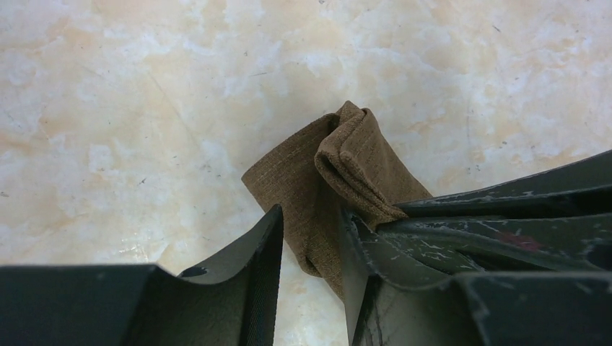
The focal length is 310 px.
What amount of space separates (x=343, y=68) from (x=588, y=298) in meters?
0.195

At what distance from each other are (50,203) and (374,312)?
0.649 ft

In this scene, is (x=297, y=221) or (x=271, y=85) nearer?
(x=297, y=221)

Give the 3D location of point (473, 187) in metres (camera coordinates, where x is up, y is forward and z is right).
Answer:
(-0.010, 0.211, 0.110)

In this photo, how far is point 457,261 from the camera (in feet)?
0.330

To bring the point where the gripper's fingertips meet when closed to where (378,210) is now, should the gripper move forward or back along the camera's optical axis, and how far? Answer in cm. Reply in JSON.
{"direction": "back", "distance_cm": 2.4}

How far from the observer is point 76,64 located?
0.187m

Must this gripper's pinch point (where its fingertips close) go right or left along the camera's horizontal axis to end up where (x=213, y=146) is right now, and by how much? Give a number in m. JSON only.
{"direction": "left", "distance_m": 0.060}

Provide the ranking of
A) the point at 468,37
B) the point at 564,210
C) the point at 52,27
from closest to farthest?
the point at 564,210 < the point at 52,27 < the point at 468,37

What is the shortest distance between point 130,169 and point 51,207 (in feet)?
0.156

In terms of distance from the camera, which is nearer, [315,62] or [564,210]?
[564,210]

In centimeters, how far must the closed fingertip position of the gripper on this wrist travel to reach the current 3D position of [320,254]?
3.0

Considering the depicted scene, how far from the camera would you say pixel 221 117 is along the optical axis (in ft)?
0.637

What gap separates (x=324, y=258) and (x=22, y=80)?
0.670ft

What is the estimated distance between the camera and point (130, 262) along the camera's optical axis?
17.9 cm

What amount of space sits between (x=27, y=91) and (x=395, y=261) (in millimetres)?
225

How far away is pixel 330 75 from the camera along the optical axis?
0.206 meters

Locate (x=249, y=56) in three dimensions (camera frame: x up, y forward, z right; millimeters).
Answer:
(75, 200, -40)

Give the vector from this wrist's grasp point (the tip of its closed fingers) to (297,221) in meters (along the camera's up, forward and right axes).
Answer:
(-0.006, 0.016, -0.007)

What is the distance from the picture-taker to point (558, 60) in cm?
23.0

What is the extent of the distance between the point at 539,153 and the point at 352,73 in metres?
0.145

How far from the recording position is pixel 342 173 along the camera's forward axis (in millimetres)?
124

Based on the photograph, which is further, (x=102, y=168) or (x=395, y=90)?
(x=395, y=90)

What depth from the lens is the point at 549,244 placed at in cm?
7.8

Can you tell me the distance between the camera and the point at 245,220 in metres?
0.190

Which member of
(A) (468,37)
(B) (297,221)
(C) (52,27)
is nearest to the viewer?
(B) (297,221)

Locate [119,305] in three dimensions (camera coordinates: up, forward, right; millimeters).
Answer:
(-13, 31, -19)
